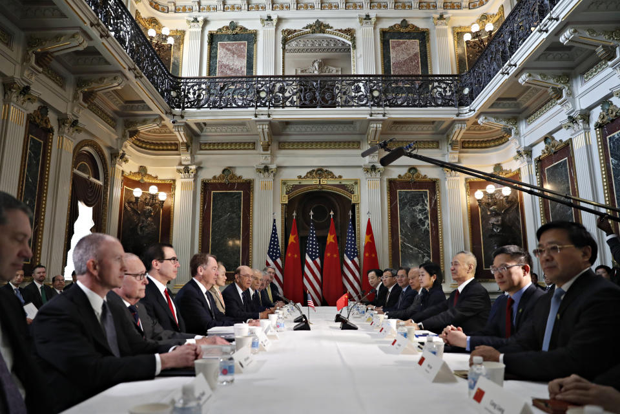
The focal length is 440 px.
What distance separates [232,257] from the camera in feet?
30.3

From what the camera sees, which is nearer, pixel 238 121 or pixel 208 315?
pixel 208 315

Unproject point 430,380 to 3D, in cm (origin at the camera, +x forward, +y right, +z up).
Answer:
(170, 47, -68)

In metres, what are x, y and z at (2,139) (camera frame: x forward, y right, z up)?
(5.40, -3.82, 0.84)

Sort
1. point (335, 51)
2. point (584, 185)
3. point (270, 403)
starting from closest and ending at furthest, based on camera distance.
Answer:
point (270, 403) → point (584, 185) → point (335, 51)

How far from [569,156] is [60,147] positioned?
786 cm

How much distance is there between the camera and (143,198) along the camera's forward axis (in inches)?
364

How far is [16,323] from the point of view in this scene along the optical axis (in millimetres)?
1573

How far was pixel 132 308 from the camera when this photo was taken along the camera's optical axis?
2.63 m

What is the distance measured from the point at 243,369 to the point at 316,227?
869cm

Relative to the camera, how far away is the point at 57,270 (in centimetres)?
643

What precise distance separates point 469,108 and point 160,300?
7221mm

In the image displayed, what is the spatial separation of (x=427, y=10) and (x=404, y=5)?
0.55 metres

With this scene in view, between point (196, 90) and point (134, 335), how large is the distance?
24.6 ft

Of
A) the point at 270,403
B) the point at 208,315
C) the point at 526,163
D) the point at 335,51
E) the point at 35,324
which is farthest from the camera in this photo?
the point at 335,51

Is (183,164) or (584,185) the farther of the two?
(183,164)

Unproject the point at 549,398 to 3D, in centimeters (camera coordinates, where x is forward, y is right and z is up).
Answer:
(139, 76, -61)

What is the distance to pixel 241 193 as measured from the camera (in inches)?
375

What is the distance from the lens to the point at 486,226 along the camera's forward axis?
9172 millimetres

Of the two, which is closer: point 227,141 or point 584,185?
point 584,185

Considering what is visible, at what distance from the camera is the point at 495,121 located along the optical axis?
8352 millimetres

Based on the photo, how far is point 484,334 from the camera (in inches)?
124

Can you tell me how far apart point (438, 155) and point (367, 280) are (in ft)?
10.4
